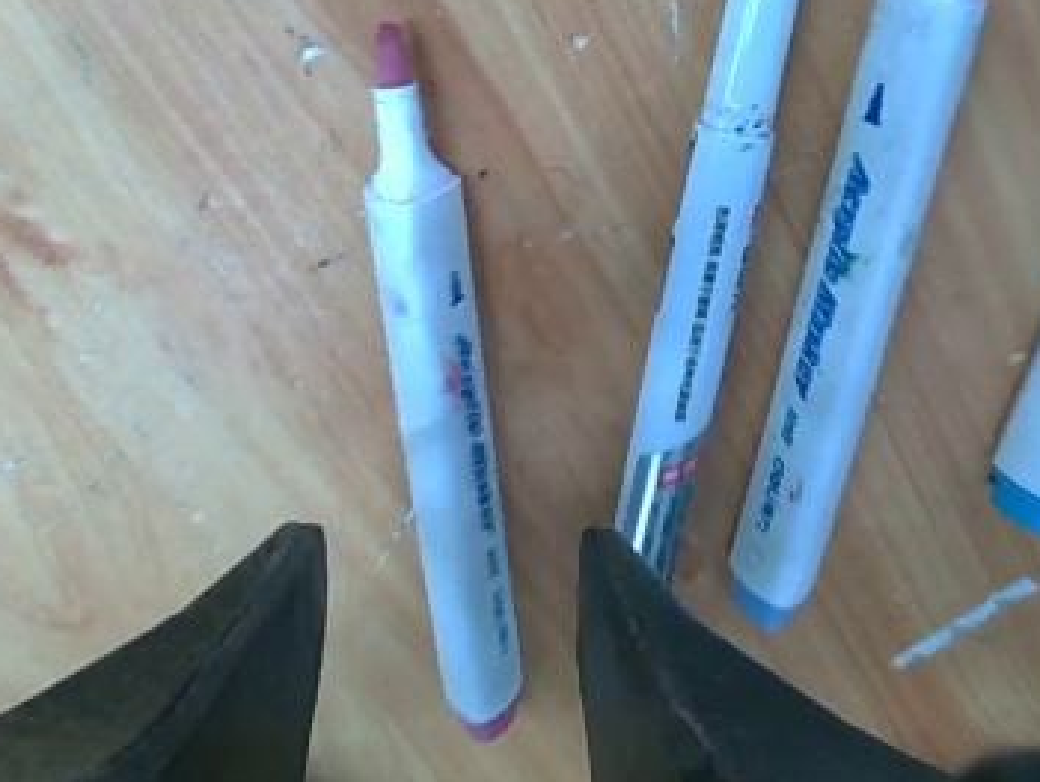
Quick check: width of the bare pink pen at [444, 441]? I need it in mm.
13 millimetres
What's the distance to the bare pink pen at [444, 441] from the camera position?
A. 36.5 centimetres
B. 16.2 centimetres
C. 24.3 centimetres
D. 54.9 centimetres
B
